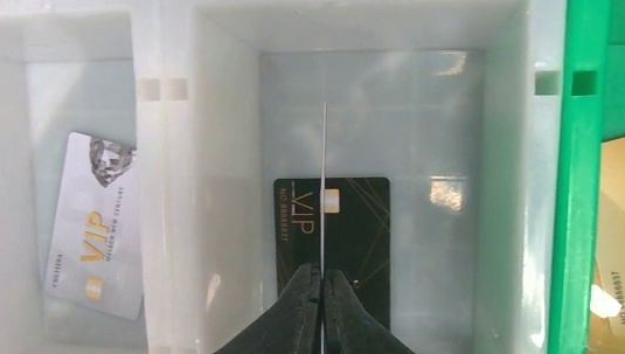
[request] Is the surface at (151, 334) more remote from the camera than the surface at (417, 73)? Reply YES or NO.
[reply] NO.
[request] I want to know how far the surface at (441, 62) is from the camera. A rough figure will do.
[reply] Roughly 22 cm.
[request] How much further away from here is the surface at (372, 201) than the surface at (495, 105)? A rough figure will do.
[reply] 4 cm more distance.
[request] From where this photo was taken, how far away is the surface at (95, 42)? A rough figure will do.
[reply] Somewhere near 21 cm.
